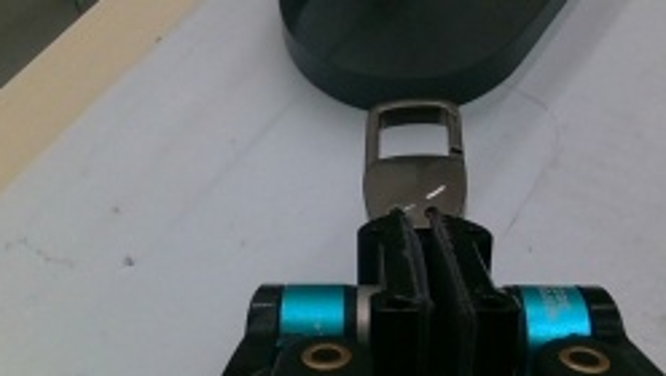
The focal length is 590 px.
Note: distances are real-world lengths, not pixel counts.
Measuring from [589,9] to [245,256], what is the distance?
0.798 feet

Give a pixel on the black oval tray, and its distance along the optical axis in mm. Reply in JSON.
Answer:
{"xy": [398, 47], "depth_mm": 342}

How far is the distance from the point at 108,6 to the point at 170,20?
0.053 m

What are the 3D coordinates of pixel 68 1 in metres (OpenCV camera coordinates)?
(-0.591, -0.416, 1.373)

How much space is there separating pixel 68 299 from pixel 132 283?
0.033m

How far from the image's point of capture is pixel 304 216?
295 millimetres

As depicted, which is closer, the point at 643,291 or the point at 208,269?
the point at 643,291

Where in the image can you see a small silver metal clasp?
(412, 167)

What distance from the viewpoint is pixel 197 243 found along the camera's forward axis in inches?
11.64

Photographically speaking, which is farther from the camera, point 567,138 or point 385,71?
point 385,71

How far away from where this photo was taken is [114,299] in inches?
11.26

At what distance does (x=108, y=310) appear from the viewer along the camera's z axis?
0.283 m

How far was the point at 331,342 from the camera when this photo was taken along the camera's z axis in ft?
0.244

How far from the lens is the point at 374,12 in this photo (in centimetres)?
35.8

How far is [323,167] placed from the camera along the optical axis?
309 mm

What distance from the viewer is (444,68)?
1.084ft

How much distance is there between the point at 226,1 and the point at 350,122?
128 mm

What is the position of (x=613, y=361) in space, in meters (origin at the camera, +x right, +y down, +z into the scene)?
(0.035, 0.021, 0.069)

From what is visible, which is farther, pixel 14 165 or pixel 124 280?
pixel 14 165
